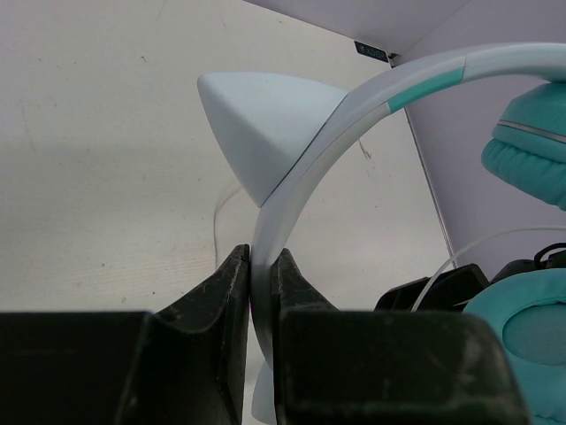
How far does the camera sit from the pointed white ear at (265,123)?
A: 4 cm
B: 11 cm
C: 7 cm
B
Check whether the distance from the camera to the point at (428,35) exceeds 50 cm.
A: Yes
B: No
A
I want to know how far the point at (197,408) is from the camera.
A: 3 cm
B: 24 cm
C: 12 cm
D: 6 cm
D
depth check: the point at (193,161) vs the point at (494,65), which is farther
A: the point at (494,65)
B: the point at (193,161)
B
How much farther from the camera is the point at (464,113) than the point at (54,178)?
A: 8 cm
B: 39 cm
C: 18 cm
B
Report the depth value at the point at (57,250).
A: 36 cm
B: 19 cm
A
